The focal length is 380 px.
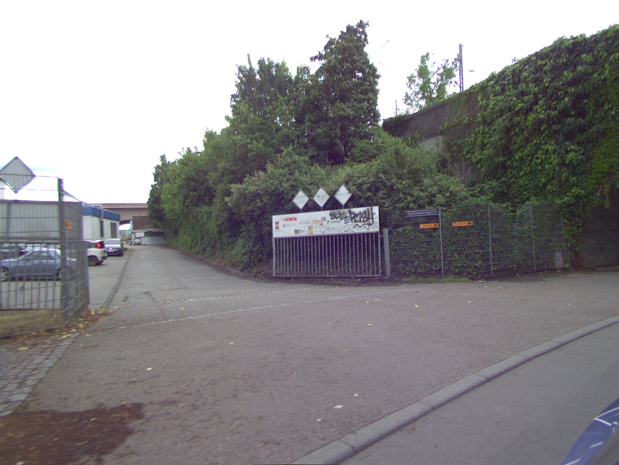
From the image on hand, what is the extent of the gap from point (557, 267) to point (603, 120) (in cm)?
515

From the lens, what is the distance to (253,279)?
1567 centimetres

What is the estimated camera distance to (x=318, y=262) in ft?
49.9

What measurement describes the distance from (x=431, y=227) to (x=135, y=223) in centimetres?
7500

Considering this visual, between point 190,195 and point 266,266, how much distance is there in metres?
12.5

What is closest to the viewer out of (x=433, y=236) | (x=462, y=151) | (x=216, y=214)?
(x=433, y=236)

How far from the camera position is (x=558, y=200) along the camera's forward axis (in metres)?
14.3

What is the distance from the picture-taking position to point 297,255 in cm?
1606

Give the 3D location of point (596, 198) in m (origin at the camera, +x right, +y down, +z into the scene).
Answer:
(10.10, -1.14, 13.83)

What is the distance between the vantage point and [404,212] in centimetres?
1348

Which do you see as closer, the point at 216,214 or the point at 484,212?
the point at 484,212

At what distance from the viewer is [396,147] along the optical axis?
1476 cm

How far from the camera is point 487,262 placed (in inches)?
480

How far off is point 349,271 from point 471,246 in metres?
4.21

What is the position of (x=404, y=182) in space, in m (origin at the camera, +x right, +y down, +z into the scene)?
(3.38, -1.71, 13.83)

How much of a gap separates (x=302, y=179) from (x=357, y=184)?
2.79 metres

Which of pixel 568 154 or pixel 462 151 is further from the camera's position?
pixel 462 151

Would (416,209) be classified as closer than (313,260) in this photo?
Yes

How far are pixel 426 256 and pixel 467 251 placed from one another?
1263mm

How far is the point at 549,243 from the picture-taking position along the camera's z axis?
13.6m

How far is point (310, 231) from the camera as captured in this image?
48.1 ft

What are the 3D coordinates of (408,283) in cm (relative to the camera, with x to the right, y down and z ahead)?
(308, 151, 1211)

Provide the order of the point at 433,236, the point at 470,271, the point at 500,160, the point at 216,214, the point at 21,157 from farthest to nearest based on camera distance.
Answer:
the point at 216,214, the point at 500,160, the point at 433,236, the point at 470,271, the point at 21,157
